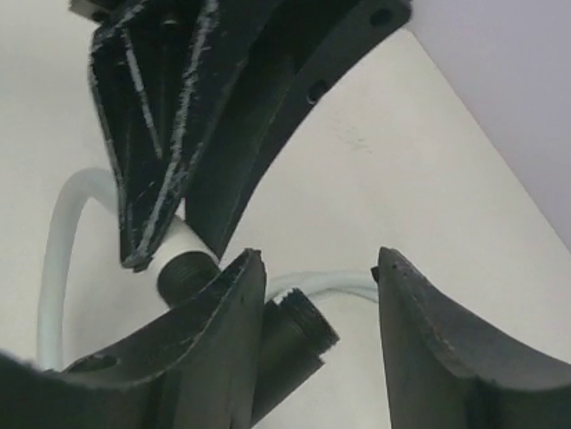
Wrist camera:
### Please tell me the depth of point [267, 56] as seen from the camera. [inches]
7.3

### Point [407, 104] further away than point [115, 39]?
Yep.

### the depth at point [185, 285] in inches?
6.6

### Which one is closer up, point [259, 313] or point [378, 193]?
point [259, 313]

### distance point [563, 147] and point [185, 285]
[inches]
24.3

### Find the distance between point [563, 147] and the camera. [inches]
25.4

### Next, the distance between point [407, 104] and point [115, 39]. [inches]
23.5

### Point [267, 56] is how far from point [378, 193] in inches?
16.7

